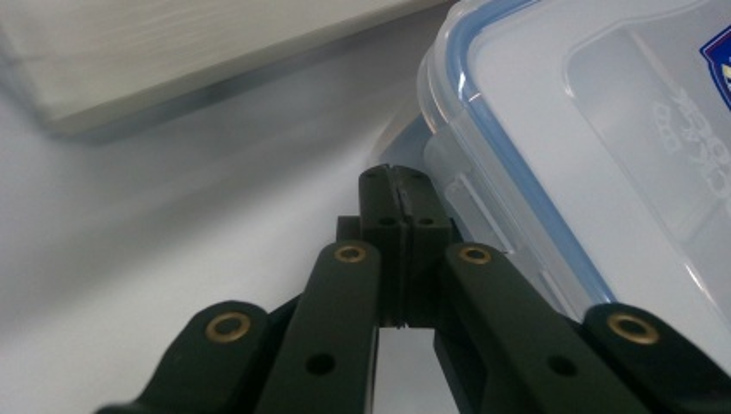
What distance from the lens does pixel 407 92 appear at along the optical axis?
0.509ft

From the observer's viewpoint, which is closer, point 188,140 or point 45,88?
point 45,88

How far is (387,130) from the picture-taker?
145mm

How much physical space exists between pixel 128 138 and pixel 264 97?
0.05 m

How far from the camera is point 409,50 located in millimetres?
161

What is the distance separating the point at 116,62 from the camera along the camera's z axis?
0.11m

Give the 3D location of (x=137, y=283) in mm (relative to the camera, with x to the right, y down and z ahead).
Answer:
(-67, 22, 109)

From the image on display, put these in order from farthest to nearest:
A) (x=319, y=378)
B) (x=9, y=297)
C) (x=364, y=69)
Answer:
(x=364, y=69) > (x=9, y=297) > (x=319, y=378)

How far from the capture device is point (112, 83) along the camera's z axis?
0.351 ft

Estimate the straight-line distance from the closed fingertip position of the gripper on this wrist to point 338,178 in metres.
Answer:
0.03

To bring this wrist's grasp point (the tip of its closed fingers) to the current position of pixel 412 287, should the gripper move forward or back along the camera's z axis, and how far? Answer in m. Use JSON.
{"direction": "back", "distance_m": 0.022}

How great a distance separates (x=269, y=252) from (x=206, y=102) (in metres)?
0.06

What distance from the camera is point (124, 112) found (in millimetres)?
113

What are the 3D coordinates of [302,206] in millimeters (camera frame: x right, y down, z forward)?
(-22, 0, 130)

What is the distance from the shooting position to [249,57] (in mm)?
123

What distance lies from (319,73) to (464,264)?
0.331 ft

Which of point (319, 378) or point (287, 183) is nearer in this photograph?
point (319, 378)

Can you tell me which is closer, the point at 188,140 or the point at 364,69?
the point at 188,140

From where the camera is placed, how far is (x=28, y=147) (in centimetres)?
10.9

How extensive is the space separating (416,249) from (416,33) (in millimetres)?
118

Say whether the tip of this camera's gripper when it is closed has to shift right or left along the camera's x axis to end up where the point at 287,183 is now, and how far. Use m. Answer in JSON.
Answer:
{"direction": "left", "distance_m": 0.032}

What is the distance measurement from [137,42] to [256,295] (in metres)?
0.09

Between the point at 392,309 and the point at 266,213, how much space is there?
0.06 m

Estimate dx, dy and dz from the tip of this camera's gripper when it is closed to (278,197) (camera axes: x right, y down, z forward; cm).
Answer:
(-3.5, 0.1, 2.0)

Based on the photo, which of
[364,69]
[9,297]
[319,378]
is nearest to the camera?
[319,378]

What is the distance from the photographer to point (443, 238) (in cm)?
8.4

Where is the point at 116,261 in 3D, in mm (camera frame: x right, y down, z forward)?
(-73, 16, 109)
